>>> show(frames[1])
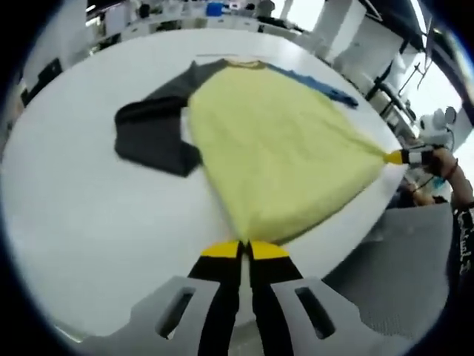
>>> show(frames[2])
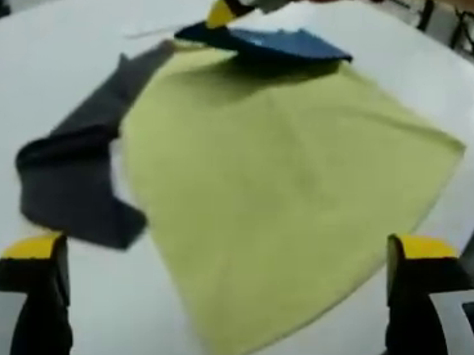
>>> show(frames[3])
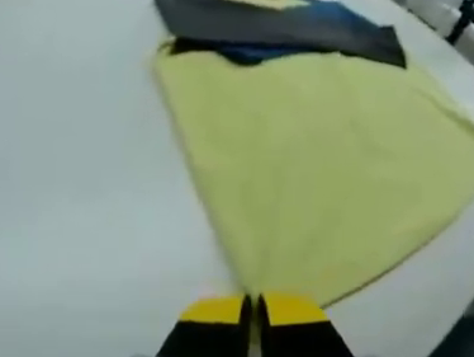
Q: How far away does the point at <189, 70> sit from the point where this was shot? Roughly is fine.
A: 21 cm
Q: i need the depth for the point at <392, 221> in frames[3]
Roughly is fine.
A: 16 cm
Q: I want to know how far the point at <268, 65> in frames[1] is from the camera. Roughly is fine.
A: 38 cm
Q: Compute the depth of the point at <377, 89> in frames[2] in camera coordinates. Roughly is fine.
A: 35 cm
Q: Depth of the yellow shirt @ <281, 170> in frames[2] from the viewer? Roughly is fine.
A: 26 cm
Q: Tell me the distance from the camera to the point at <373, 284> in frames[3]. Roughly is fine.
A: 13 cm
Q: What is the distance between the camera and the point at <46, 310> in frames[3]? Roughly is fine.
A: 10 cm
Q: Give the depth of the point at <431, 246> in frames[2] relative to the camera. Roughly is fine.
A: 9 cm
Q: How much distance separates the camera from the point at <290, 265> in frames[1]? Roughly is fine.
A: 7 cm
